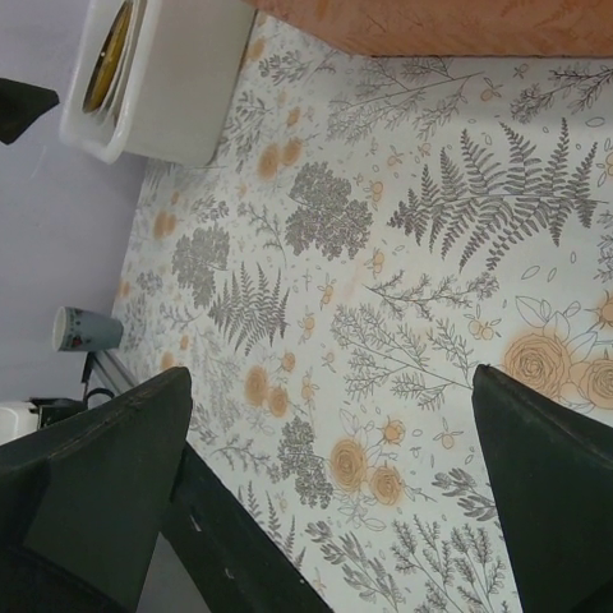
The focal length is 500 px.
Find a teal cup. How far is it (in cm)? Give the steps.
Pixel: (82, 331)
Edges: (88, 310), (88, 350)
Span in the image = 350 − 310 = 40 px
Actual span ≈ 6.1 cm
Distance from the camera = focal length × actual span / span in the image = 500 × 6.1 / 40 = 76.2 cm
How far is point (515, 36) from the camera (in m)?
0.27
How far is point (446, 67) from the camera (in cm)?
37.1
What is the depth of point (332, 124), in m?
0.46
